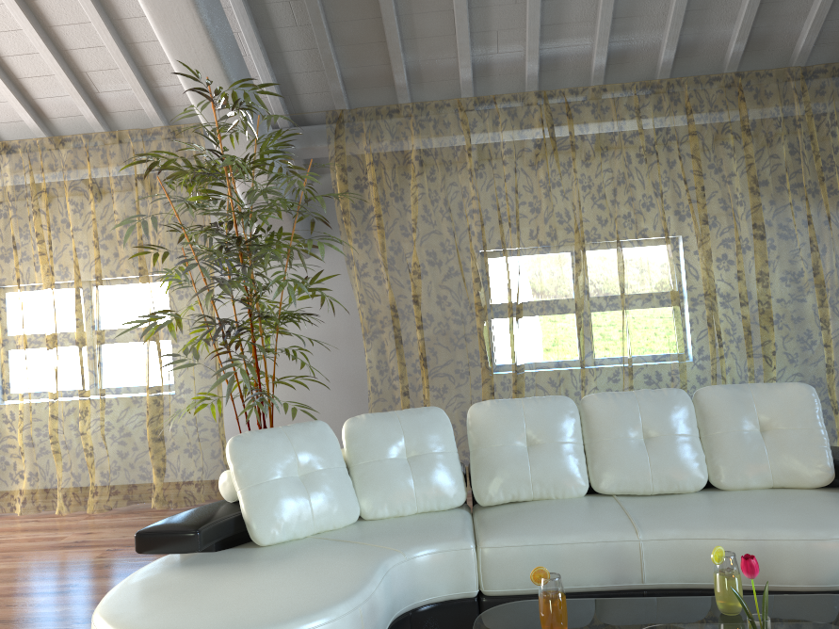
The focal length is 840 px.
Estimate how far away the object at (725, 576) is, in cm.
235.1
